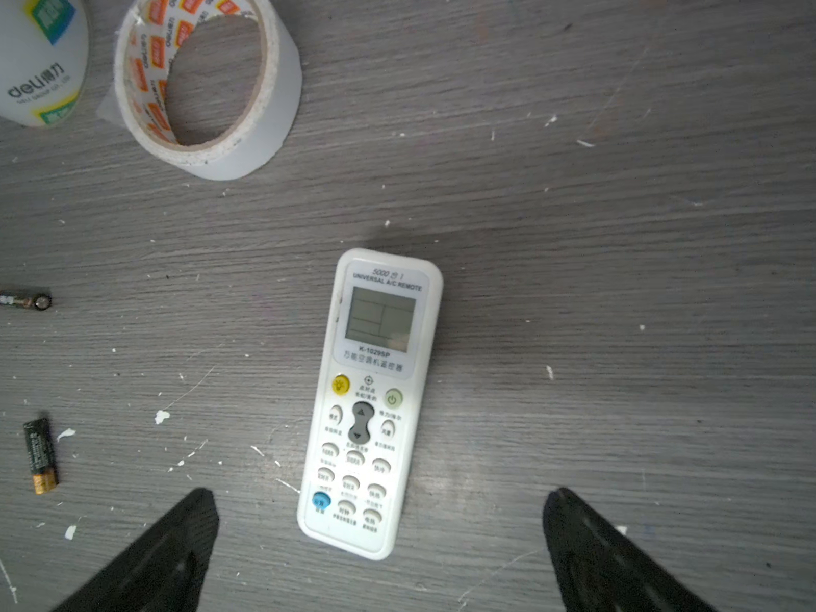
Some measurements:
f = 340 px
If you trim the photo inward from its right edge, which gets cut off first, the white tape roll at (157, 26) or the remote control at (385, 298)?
the remote control
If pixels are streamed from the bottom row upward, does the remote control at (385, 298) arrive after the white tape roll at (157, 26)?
no
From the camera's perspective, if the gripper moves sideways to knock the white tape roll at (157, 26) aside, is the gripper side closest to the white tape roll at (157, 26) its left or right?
left
